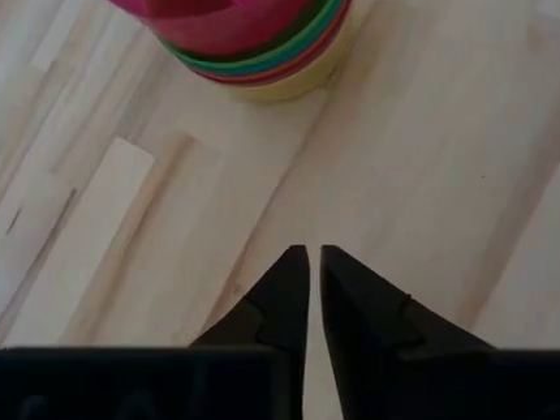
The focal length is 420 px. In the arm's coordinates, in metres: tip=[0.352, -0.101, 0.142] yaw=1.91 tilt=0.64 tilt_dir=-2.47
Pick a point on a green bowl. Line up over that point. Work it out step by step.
Green bowl: at (279, 55)
Where the gripper would land: (359, 289)
Gap right in the picture ≈ -0.033 m
Gap up in the picture ≈ 0.122 m
Picture right, in the arm's axes = (cos(yaw), sin(yaw)) = (cos(1.91), sin(1.91)) = (-0.333, 0.943)
Picture up, in the arm's axes = (-sin(yaw), cos(yaw)) = (-0.943, -0.333)
Move = gap right × picture right + gap up × picture up = -0.033 × (-0.333, 0.943) + 0.122 × (-0.943, -0.333) = (-0.104, -0.072) m
Goal = tip + move = (0.352, -0.101) + (-0.104, -0.072) = (0.248, -0.173) m
Length of the move = √((-0.104)² + (-0.072)²) = 0.126 m
Lined up to begin with (within 0.02 m)? 0.126 ≥ 0.02, so no
